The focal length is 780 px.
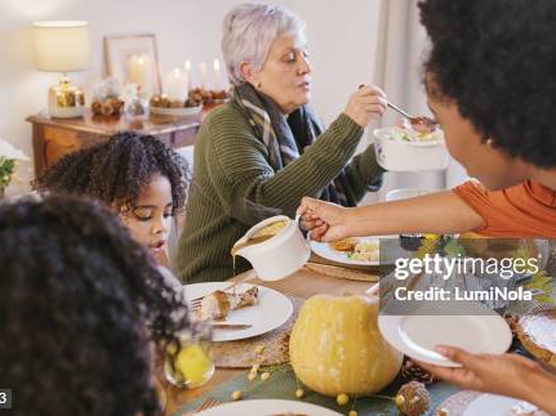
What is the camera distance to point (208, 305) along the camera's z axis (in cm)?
151

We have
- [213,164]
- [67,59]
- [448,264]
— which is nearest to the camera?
[448,264]

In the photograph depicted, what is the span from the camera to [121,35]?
11.7ft

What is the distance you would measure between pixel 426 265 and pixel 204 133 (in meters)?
0.86

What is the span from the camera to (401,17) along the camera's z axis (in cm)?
348

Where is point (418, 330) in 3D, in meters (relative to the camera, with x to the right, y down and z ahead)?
(0.24, 0.21, 1.30)

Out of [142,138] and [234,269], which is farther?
[234,269]

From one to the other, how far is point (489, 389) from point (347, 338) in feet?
0.86

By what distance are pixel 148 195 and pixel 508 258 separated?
2.47ft

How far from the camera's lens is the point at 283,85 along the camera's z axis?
2.23 meters

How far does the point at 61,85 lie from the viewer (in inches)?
129

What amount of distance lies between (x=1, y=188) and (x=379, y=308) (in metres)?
1.95

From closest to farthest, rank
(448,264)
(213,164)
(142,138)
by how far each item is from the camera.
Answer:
(448,264) < (142,138) < (213,164)

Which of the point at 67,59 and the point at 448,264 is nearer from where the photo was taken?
the point at 448,264

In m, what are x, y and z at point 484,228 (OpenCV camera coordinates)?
(0.40, 0.04, 1.49)

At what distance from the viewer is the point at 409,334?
1.27 m

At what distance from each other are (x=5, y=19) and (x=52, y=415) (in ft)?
9.11

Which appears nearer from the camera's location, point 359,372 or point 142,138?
point 359,372

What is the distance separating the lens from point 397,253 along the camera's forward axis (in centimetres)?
179

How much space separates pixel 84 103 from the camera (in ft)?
10.8

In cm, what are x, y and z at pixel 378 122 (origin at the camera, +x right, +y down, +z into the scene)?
(47, -40, 365)

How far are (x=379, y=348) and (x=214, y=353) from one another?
1.03 feet

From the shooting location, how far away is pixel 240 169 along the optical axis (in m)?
1.99
